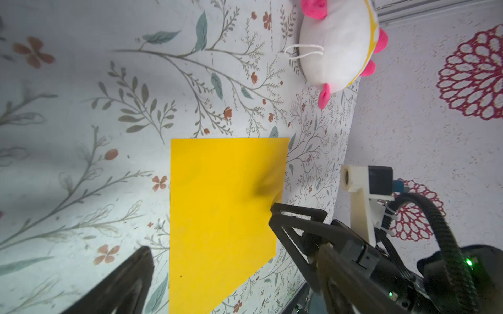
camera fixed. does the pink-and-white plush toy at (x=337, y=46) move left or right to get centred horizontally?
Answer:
Left
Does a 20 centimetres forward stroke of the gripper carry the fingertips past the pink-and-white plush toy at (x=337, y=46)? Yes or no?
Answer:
Yes
